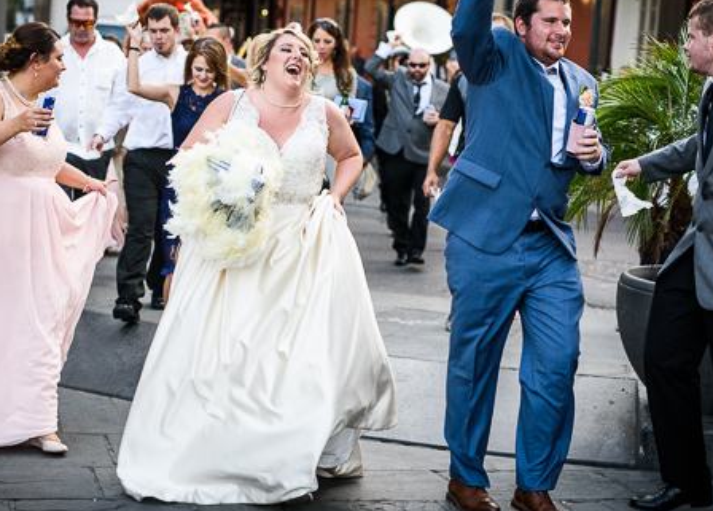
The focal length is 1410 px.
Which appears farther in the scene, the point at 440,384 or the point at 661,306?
the point at 440,384

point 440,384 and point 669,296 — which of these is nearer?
point 669,296

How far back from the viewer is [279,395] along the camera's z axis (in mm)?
5369

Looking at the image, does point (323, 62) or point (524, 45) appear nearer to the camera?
point (524, 45)

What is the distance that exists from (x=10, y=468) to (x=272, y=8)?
136ft

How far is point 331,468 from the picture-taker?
574 cm

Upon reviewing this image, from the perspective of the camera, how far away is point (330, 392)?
17.6 feet

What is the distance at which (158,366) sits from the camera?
18.0 ft

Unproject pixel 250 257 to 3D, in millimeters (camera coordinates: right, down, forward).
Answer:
(-412, 6, 5496)

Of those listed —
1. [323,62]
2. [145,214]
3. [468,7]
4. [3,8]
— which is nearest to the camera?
[468,7]

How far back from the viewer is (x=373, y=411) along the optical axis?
5667 mm

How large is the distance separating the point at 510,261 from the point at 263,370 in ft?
3.35

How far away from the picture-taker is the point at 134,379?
7.28 metres

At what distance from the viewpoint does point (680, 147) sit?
5619 mm

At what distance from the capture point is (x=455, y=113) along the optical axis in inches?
321

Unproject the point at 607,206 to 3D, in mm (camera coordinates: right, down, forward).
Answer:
(1244, -245, 7039)

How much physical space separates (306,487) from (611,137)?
245 cm

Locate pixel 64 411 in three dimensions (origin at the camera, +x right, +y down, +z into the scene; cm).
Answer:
(-139, 74, 673)

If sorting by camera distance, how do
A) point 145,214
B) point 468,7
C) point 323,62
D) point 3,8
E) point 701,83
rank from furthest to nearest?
point 3,8 > point 323,62 > point 145,214 > point 701,83 > point 468,7

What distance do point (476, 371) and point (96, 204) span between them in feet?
6.92

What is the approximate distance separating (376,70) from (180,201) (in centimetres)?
816

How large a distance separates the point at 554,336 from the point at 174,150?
165 inches

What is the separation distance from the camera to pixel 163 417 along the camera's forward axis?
5.43m
